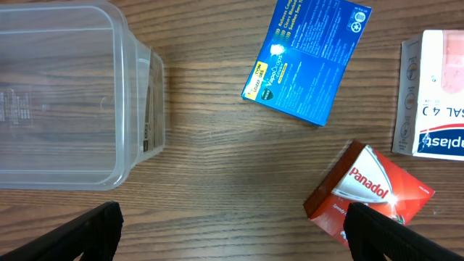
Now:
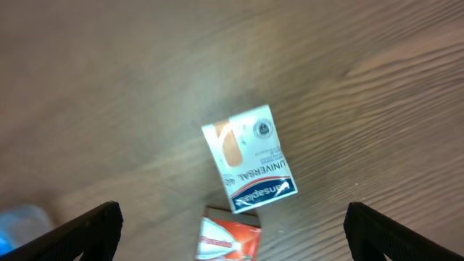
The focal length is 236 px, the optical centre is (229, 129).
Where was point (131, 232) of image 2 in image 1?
[249, 132]
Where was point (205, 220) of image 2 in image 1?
[366, 150]
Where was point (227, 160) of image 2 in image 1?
[442, 81]
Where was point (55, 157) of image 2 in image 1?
[204, 10]
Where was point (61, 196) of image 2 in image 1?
[190, 57]
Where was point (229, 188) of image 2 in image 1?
[423, 119]
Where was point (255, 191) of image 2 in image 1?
[458, 139]
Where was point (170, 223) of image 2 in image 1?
[299, 142]
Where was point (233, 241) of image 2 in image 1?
[388, 191]
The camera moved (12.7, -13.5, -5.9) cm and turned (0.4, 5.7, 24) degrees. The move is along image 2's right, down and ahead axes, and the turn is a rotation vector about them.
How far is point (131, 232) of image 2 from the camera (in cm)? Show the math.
In image 1: (249, 132)
Lens distortion: small
Without the rotation = (249, 132) rotated by (-0.4, -5.7, -24) degrees = (226, 130)
Disparity in y = 130 - 232 = -102 px
Pixels from centre = 130 - 129 = 1 px
Depth = (focal length · move down - pixels from centre · move ahead) / disparity = (236 · (-13.5) - 1 · (-5.9)) / (-102) = (-3186 - (-5.9)) / (-102) = -3180.1 / (-102) = 31.2 cm
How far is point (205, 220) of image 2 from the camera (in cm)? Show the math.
In image 1: (366, 150)
Lens distortion: small
Without the rotation = (366, 150) rotated by (-0.4, -5.7, -24) degrees = (334, 101)
Disparity in x = 334 - 205 = 129 px
Pixels from centre = 334 - 229 = 105 px
Depth = (focal length · move right - pixels from centre · move ahead) / disparity = (236 · 12.7 - 105 · (-5.9)) / 129 = (2997.2 - (-619.5)) / 129 = 3616.7 / 129 = 28.0 cm
